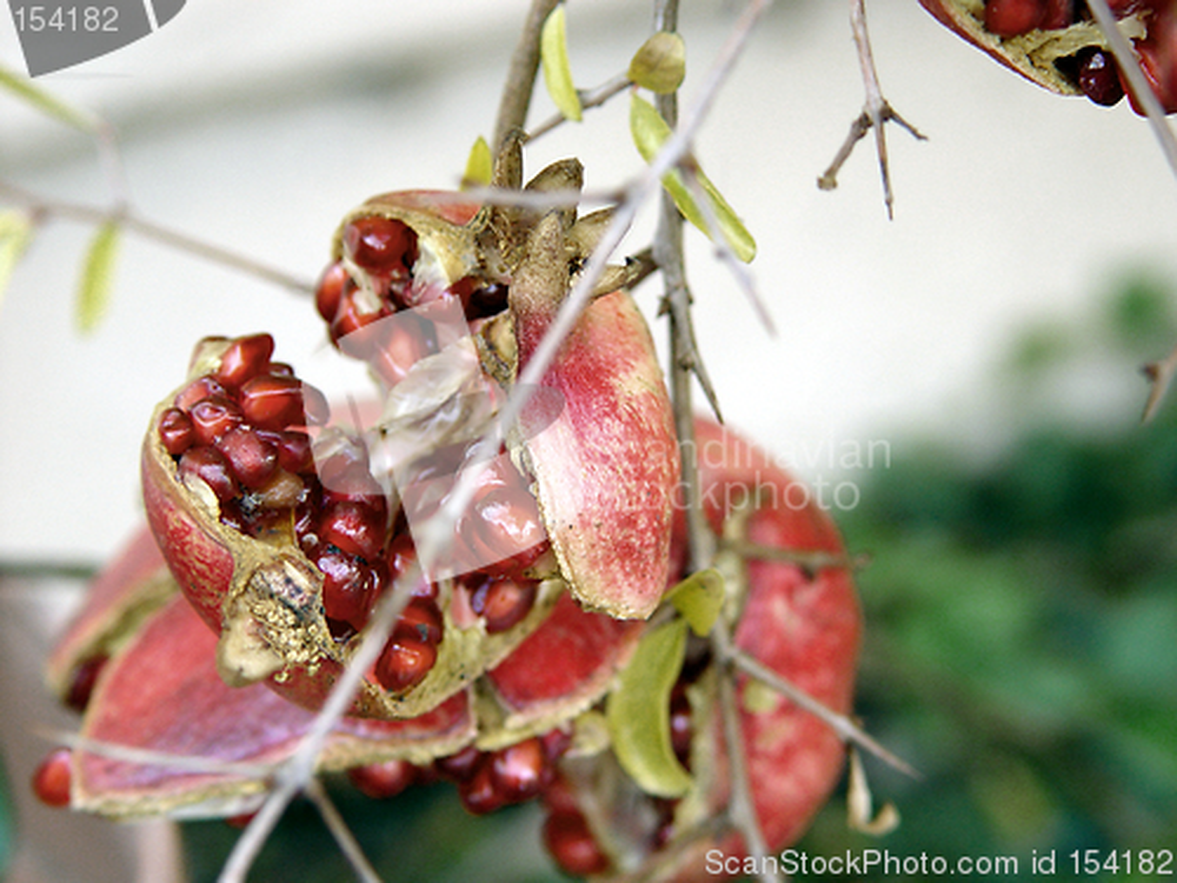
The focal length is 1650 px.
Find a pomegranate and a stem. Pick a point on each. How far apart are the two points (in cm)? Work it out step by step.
Pomegranate: pixel (370, 490), depth ≈ 24.4 cm
Stem: pixel (820, 712), depth ≈ 25.8 cm
Gap across the image ≈ 7.7 cm
Depth gap = 25.8 − 24.4 = 1.4 cm
Straight-line distance = √(gap across the image² + depth gap²) = √(7.7² + 1.4²) = 7.8 cm
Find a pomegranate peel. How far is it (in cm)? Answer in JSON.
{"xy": [290, 596], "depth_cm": 22.6}
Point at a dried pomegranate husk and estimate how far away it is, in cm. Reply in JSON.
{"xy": [575, 399], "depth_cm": 22.3}
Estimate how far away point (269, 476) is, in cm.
24.0
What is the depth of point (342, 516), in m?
0.239
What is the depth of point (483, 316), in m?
0.245
